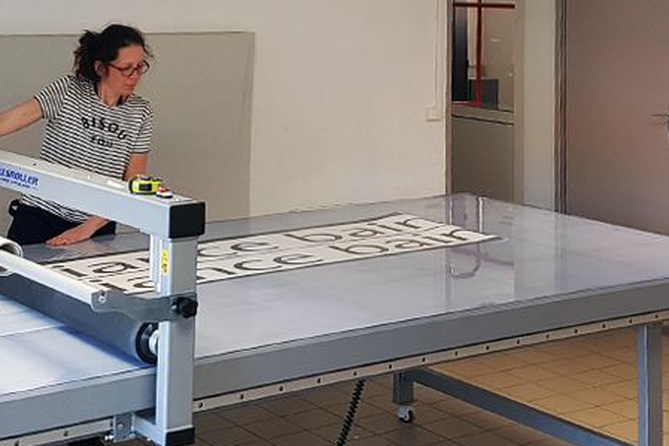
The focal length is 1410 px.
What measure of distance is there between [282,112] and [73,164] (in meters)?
1.78

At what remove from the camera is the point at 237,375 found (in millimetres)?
3132

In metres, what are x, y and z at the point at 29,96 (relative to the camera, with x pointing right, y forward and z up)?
(-1.15, 5.27, 0.48)

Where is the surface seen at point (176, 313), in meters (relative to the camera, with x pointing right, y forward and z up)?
(-0.32, 2.85, -0.18)

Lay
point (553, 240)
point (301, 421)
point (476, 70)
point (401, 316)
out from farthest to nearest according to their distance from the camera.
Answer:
point (476, 70) > point (301, 421) > point (553, 240) > point (401, 316)

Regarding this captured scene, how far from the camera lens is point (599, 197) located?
23.9 ft

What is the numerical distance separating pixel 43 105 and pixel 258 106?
5.38 ft

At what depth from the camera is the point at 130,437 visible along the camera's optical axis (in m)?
2.99

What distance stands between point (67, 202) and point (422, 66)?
11.8 feet

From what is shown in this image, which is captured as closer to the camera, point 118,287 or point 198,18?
point 118,287

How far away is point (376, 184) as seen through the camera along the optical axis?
6.58 meters

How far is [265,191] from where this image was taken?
618cm

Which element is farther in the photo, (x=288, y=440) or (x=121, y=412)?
(x=288, y=440)

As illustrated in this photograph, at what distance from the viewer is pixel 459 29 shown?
9273 millimetres

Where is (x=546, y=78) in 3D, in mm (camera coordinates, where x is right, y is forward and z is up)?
(1100, 7413, 753)

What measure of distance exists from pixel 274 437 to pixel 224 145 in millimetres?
1328

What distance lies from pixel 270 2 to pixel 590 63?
1.95 meters

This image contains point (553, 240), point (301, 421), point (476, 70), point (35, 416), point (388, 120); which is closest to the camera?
point (35, 416)

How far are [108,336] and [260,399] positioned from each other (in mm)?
377

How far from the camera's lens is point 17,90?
17.2 ft

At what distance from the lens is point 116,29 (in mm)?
4437

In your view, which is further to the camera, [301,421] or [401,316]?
[301,421]

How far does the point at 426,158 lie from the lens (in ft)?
22.2
